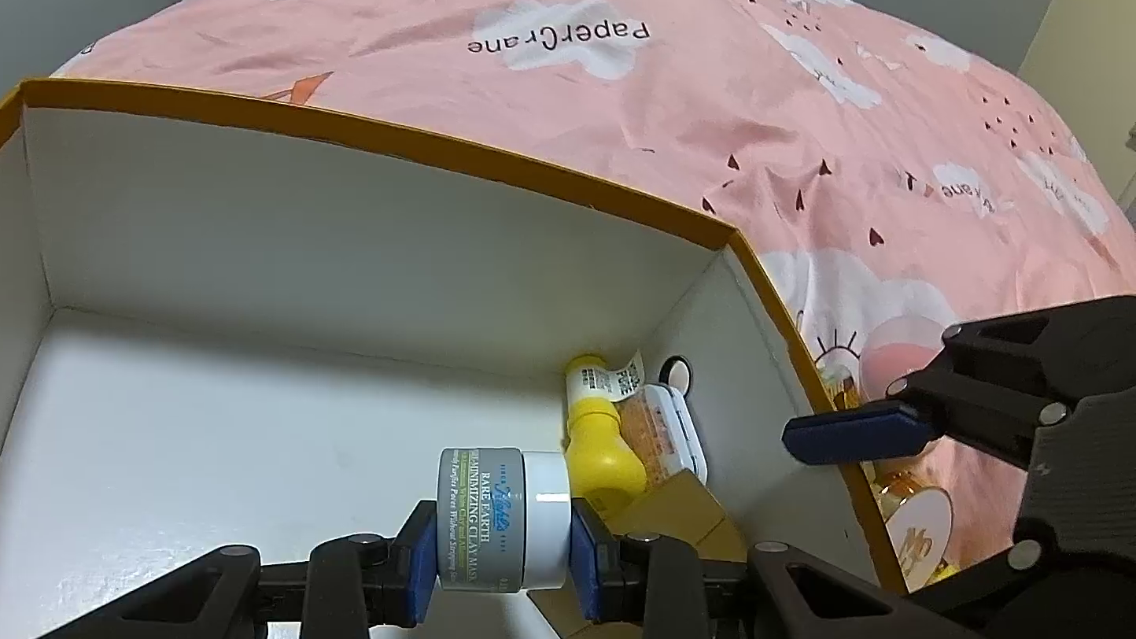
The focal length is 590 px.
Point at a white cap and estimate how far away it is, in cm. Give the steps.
Position in the image: (547, 496)
Endpoints: (546, 452), (546, 588)
Apparent size = 588 - 452 = 136 px
Real size ≈ 3.4 cm
Distance from the camera = focal length · real size / apparent size = 590 · 3.4 / 136 = 14.8 cm
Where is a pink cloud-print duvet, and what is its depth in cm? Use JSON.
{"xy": [906, 190], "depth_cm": 34.4}
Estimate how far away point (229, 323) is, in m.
0.236
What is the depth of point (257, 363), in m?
0.240
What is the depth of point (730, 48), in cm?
47.8
